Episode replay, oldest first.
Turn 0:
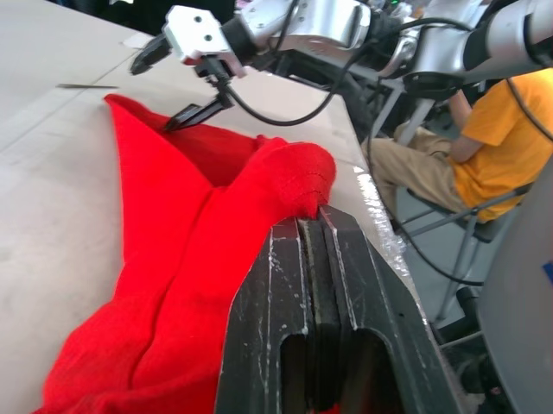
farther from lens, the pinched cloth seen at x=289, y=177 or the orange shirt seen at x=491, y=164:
The orange shirt.
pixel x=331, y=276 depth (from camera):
6.7 cm.
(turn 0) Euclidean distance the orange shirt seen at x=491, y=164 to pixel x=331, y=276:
131.1 cm.
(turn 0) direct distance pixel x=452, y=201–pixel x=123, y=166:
129.7 cm.
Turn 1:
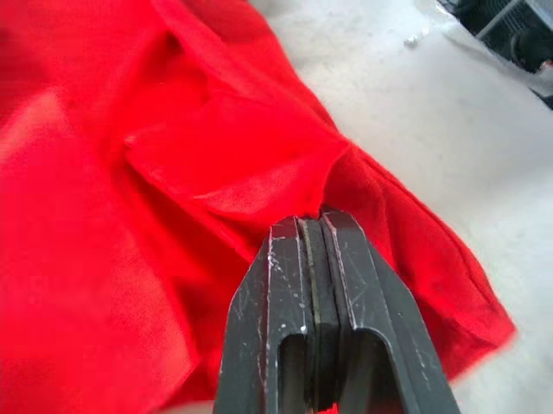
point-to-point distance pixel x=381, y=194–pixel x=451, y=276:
3.1 cm.
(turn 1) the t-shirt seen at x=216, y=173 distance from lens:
11.2 cm.
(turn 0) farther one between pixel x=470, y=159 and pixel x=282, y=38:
Pixel x=470, y=159.
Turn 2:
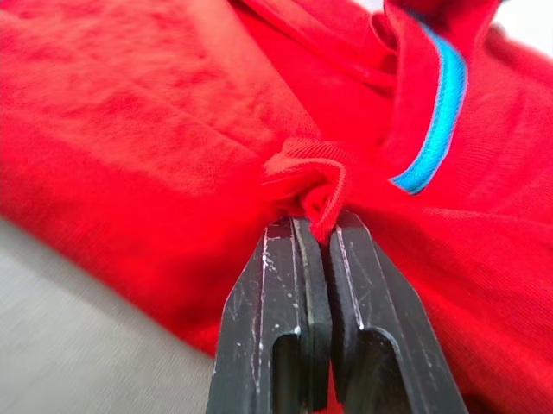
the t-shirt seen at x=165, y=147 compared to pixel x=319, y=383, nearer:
Pixel x=319, y=383.
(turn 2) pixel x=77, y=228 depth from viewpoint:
8.6 cm.
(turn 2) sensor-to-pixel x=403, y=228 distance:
8.9 cm.
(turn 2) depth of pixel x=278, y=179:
8.6 cm.
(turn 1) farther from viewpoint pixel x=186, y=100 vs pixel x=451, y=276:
Pixel x=186, y=100.
